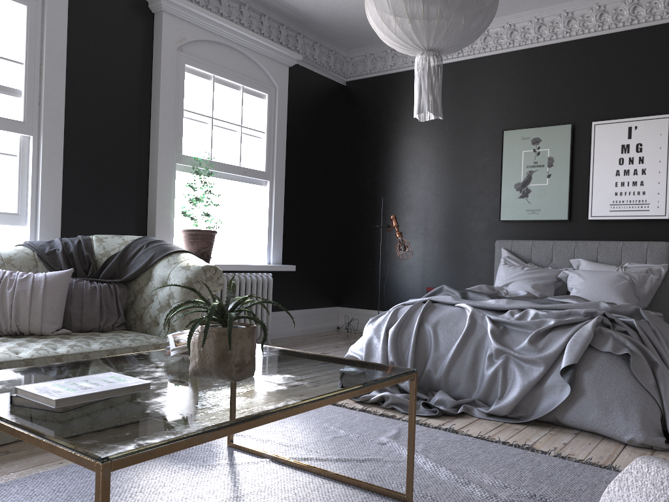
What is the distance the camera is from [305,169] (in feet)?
24.8

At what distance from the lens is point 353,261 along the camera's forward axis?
26.6ft

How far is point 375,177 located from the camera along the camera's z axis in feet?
25.9

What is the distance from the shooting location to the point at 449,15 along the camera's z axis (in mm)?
3119

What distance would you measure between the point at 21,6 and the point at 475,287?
4.44 meters

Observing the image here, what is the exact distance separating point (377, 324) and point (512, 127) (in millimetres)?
3468

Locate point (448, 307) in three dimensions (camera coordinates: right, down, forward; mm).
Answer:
(906, 357, 4601)

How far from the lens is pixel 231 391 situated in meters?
1.92

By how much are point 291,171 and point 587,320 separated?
440cm

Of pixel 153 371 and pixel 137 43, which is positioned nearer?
pixel 153 371

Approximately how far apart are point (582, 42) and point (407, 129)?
227 cm

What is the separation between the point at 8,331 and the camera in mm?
3616

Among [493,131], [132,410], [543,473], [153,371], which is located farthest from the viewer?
[493,131]

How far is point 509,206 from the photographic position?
6759mm

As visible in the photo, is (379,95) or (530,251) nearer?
(530,251)

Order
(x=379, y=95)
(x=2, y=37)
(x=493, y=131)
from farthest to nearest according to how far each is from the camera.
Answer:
1. (x=379, y=95)
2. (x=493, y=131)
3. (x=2, y=37)

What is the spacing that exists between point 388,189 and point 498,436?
4.87 meters

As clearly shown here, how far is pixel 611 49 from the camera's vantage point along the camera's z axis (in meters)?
6.18

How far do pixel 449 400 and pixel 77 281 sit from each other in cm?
270

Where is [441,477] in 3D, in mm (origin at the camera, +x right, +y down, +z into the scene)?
(503, 1005, 2710)

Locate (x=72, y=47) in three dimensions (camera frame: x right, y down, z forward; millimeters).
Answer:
(-2245, -1841, 4958)

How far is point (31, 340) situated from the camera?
11.6 ft

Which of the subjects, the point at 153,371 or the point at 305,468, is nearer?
the point at 153,371
